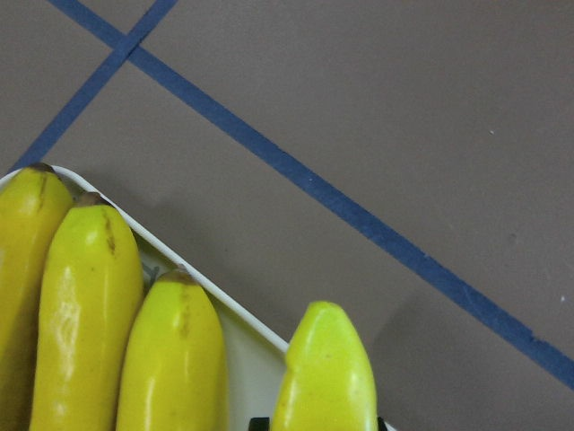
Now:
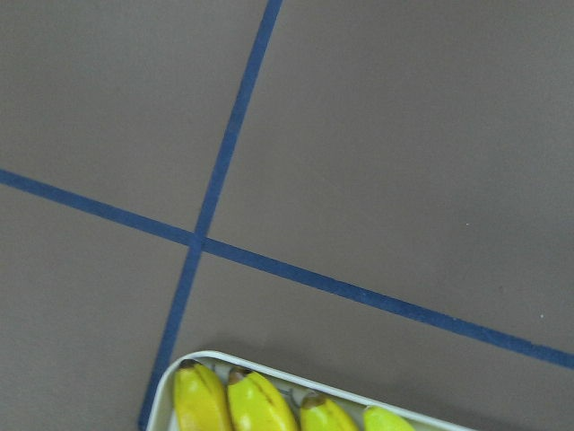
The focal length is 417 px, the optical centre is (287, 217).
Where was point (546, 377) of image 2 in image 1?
[539, 392]
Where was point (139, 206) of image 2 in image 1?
out of view
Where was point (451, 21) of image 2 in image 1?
out of view
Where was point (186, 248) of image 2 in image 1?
[110, 51]
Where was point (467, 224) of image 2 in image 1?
[489, 133]
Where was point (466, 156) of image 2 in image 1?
[517, 46]
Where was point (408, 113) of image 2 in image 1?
out of view
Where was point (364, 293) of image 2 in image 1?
[311, 178]
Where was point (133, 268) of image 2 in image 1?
[37, 55]
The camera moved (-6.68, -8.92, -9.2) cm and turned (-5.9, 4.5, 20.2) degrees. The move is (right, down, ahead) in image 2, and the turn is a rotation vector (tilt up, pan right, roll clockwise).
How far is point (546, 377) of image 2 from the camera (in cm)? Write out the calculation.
Same point in image 1: (539, 392)
Lens distortion: small
Without the rotation = (539, 392) rotated by (5.9, -4.5, -20.2) degrees = (525, 254)
Shift in y = 254 - 377 = -123 px
Pixels from centre = 254 - 217 = 37 px
Depth = (focal length × move down - pixels from centre × move ahead) / shift = (417 × (-8.92) - 37 × (-9.2)) / (-123) = (-3719.64 - (-340.4)) / (-123) = -3379.24 / (-123) = 27.5 cm
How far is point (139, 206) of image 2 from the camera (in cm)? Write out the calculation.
Same point in image 1: out of view, so can't triangulate
Depth ≈ 29.6 cm
